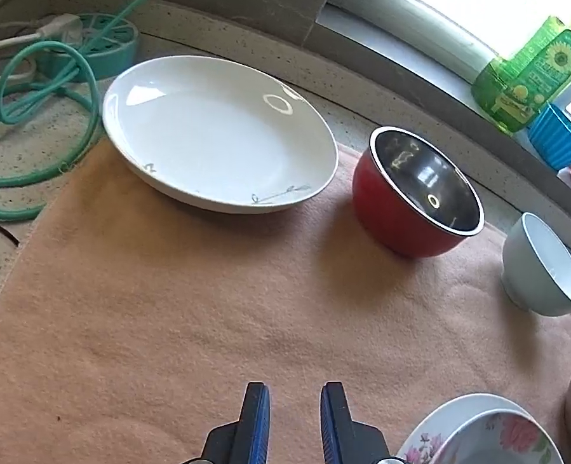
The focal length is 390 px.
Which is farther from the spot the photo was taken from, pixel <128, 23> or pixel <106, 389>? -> pixel <128, 23>
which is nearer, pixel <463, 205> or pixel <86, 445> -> pixel <86, 445>
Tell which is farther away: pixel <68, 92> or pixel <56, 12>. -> pixel <56, 12>
